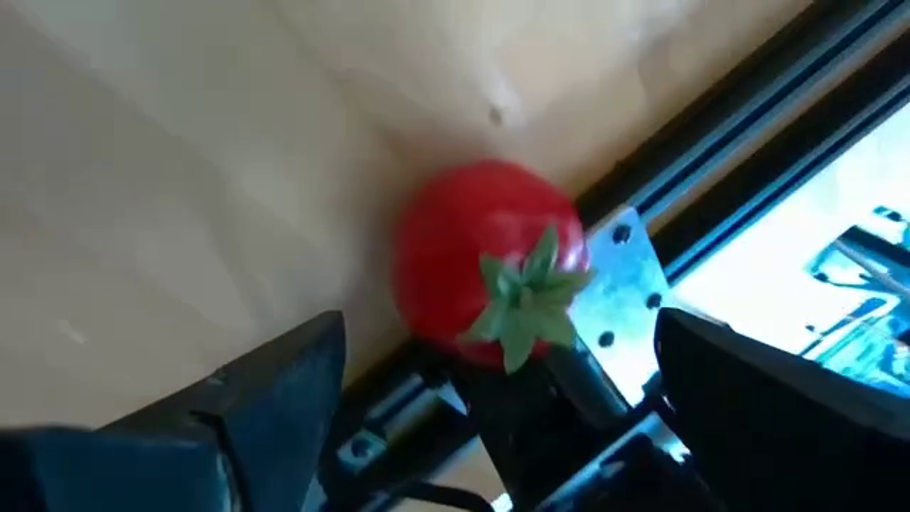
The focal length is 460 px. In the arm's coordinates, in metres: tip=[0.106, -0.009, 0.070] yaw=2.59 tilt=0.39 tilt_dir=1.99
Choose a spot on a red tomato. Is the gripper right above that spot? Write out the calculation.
Red tomato: at (481, 212)
Spot straight below the gripper: (442, 242)
Gap right in the image ≈ 0.013 m
Gap up in the image ≈ 0.008 m
Image right, in the arm's axes = (cos(yaw), sin(yaw)) = (cos(2.59), sin(2.59)) = (-0.852, 0.524)
Image up, in the arm's axes = (-sin(yaw), cos(yaw)) = (-0.524, -0.852)
Move = gap right × image right + gap up × image up = 0.013 × (-0.852, 0.524) + 0.008 × (-0.524, -0.852) = (-0.015, 0.000) m
Target = tip + move = (0.106, -0.009) + (-0.015, 0.000) = (0.091, -0.009) m
Distance to move = √((-0.015)² + 0.000²) = 0.015 m
Lined up (within 0.02 m)? 0.015 < 0.02, so yes
